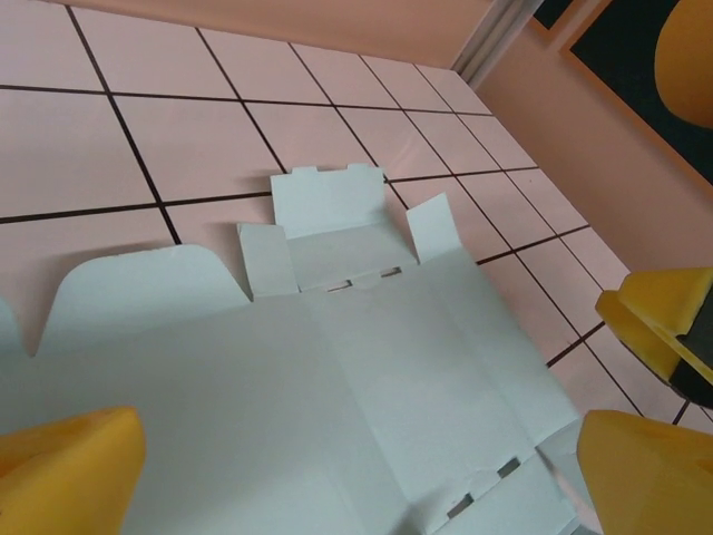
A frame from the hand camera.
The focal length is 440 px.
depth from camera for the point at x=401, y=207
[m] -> Approx. 0.379m.
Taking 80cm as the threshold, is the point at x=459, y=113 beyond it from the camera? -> No.
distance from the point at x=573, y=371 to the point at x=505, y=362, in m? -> Approx. 0.075m.
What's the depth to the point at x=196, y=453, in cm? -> Approx. 19.5cm.
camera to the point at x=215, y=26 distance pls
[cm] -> Approx. 41.5cm.
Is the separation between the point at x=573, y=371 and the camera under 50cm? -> Yes.
